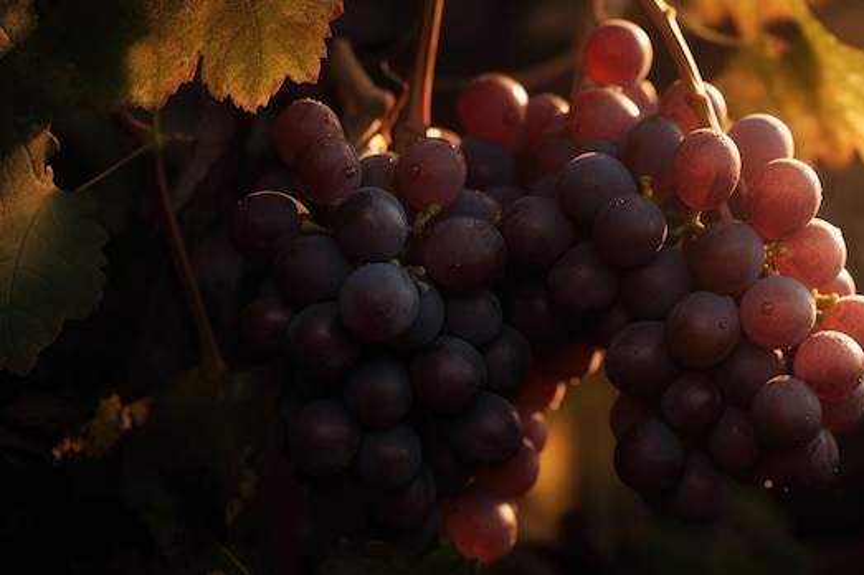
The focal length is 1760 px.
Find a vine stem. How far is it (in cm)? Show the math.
Location: (184, 258)
Opposite edges: (154, 116), (213, 370)
Size in pixels = sqrt((213 - 154)**2 + (370 - 116)**2) = 261 px
Actual size ~ 7.1 cm
Depth = focal length * actual size / size in pixels = 1760 * 7.1 / 261 = 47.9 cm
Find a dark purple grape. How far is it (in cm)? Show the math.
Location: (465, 253)
Opposite edges: (423, 248), (506, 258)
Size in pixels = sqrt((506 - 423)**2 + (258 - 248)**2) = 84 px
Actual size ~ 2.0 cm
Depth = focal length * actual size / size in pixels = 1760 * 2.0 / 84 = 41.9 cm
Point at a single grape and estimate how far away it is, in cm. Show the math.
Location: (706, 169)
Opposite edges: (699, 210), (712, 129)
Size in pixels = sqrt((712 - 699)**2 + (210 - 129)**2) = 82 px
Actual size ~ 2.0 cm
Depth = focal length * actual size / size in pixels = 1760 * 2.0 / 82 = 42.9 cm
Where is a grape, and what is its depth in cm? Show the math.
Location: (321, 342)
Opposite edges: (308, 306), (334, 380)
Size in pixels = sqrt((334 - 308)**2 + (380 - 306)**2) = 78 px
Actual size ~ 1.9 cm
Depth = focal length * actual size / size in pixels = 1760 * 1.9 / 78 = 42.9 cm
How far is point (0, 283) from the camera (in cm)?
41.3
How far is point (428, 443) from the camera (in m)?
0.439
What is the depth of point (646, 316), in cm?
43.2
